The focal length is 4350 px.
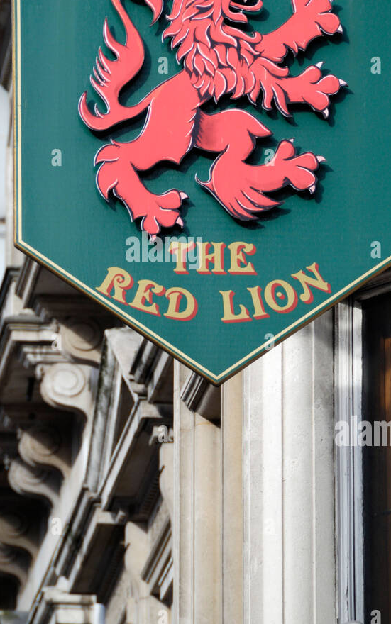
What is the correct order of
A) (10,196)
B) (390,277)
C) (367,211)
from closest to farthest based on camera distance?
(367,211) → (390,277) → (10,196)

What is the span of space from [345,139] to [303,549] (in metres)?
3.63

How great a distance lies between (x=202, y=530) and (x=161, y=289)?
26.1 feet

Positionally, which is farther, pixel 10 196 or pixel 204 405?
pixel 10 196

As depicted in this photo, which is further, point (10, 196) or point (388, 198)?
point (10, 196)

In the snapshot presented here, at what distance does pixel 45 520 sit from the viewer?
148 feet

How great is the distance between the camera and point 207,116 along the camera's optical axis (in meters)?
16.2

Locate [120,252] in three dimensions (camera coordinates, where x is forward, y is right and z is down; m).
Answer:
(15.90, -0.27, -0.22)

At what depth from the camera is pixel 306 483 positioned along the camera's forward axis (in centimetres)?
1954

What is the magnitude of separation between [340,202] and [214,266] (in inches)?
24.2

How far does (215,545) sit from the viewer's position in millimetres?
23354

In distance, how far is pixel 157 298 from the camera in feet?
51.3

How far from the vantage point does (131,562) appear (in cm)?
3289

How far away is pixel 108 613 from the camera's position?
36.2m

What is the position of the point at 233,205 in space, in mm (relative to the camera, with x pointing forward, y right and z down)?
(15843, 137, -386)

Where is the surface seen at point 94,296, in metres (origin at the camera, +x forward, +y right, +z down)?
(15.74, -0.37, -0.06)

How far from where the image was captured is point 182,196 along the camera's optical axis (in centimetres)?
1597

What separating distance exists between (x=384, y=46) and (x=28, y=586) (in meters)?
30.6

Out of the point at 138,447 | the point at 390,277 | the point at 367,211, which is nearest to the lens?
the point at 367,211

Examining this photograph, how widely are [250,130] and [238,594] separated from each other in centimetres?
577

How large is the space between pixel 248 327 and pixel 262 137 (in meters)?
0.84

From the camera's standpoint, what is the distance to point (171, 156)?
1609 cm

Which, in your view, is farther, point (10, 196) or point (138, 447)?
point (10, 196)
